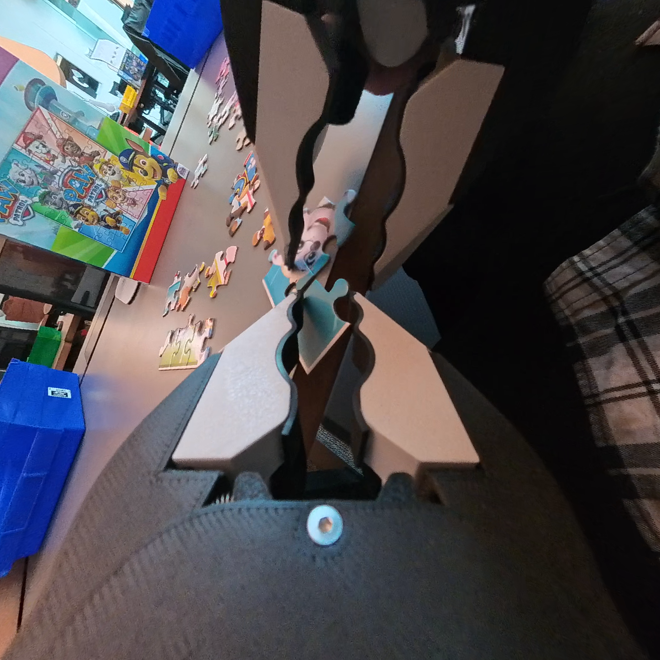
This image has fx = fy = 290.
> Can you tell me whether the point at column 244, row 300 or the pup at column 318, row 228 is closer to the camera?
The pup at column 318, row 228.
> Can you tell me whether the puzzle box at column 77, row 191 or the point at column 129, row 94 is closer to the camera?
The puzzle box at column 77, row 191.
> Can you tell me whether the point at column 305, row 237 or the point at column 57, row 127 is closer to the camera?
The point at column 305, row 237.
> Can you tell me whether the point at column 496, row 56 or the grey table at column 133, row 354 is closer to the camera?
The point at column 496, row 56.
